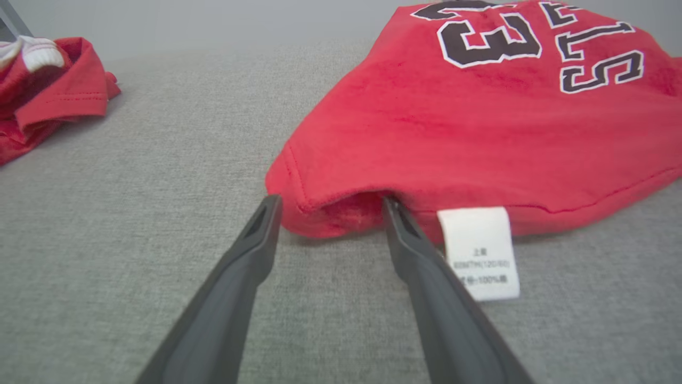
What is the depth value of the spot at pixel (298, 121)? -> 0.182 m.
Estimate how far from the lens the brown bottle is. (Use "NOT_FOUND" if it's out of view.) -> NOT_FOUND
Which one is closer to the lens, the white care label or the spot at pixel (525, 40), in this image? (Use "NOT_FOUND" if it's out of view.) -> The white care label.
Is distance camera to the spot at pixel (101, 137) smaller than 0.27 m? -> Yes.
